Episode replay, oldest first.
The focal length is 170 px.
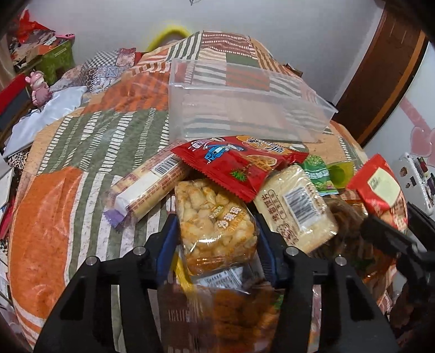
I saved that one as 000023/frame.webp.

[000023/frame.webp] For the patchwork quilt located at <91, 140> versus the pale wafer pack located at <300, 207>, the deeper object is the patchwork quilt.
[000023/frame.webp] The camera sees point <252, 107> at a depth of 19.7 centimeters.
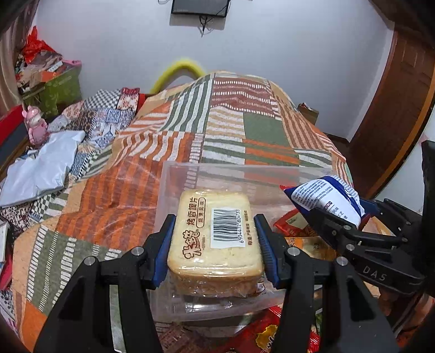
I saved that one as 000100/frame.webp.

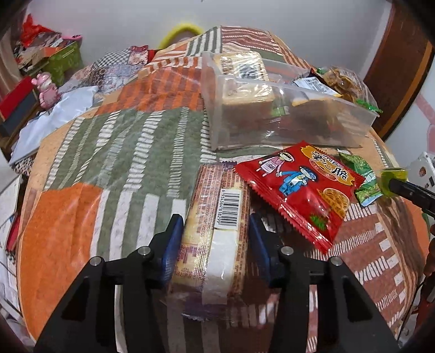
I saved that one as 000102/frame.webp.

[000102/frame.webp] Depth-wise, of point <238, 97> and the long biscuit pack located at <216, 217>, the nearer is the long biscuit pack located at <216, 217>.
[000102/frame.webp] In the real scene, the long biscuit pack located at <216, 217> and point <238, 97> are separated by 9.7 centimeters, point to point.
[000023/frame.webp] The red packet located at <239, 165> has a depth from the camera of 13.1 centimeters.
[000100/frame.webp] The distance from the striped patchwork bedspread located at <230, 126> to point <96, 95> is 76.5 centimeters.
